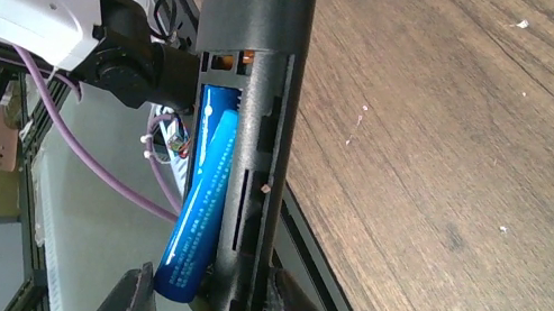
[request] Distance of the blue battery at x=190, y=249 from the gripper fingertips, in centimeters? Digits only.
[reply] 1.3
